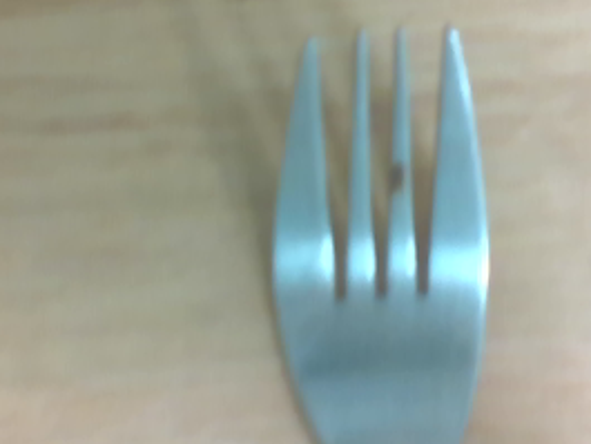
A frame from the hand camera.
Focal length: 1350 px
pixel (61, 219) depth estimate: 18 centimeters.
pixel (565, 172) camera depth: 18 centimeters.
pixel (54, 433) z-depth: 18 centimeters.
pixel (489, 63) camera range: 18 centimeters.
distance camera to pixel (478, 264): 18 centimeters.
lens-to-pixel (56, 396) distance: 18 centimeters.
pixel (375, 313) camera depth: 18 centimeters.
